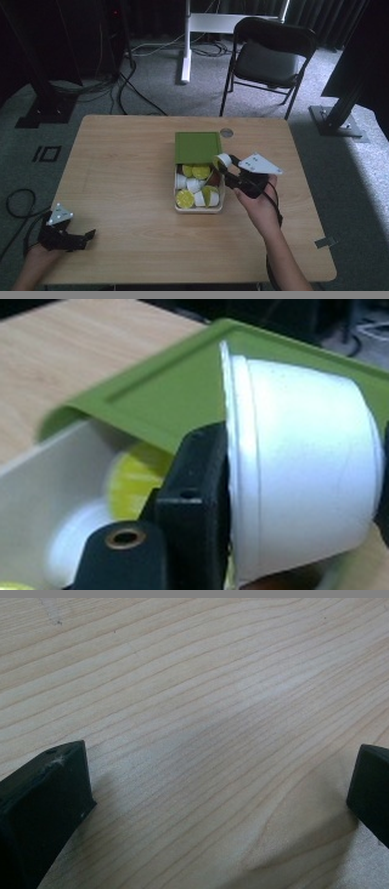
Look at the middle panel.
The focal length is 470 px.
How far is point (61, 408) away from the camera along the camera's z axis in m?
0.22

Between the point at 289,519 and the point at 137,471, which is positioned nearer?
the point at 289,519

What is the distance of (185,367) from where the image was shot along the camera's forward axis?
0.819ft

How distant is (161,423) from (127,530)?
138 mm

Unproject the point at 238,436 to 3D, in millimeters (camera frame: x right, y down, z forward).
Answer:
(8, -1, 85)

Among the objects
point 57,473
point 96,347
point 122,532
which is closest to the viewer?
point 122,532

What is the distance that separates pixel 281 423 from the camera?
3.38 inches

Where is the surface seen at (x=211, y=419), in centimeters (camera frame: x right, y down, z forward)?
(0.8, -1.1, 21.5)

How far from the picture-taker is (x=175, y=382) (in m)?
0.24

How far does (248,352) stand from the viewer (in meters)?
0.27

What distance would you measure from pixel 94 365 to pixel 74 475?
299mm

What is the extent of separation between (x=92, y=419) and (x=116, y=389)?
1.8 cm

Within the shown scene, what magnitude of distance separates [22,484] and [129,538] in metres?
0.16

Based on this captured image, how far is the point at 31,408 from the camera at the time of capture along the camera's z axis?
1.469 feet

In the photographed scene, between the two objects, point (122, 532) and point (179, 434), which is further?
point (179, 434)

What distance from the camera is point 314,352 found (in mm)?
259

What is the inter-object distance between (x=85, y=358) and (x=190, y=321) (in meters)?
0.15

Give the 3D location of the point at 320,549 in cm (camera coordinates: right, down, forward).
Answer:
(2.5, 2.1, 9.0)

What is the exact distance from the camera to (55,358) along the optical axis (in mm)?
524

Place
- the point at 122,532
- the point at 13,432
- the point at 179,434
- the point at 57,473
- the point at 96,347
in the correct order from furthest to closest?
the point at 96,347 > the point at 13,432 > the point at 57,473 > the point at 179,434 > the point at 122,532

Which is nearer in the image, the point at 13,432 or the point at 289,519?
the point at 289,519

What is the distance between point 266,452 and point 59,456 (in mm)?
156

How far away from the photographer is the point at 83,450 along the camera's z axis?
0.23m
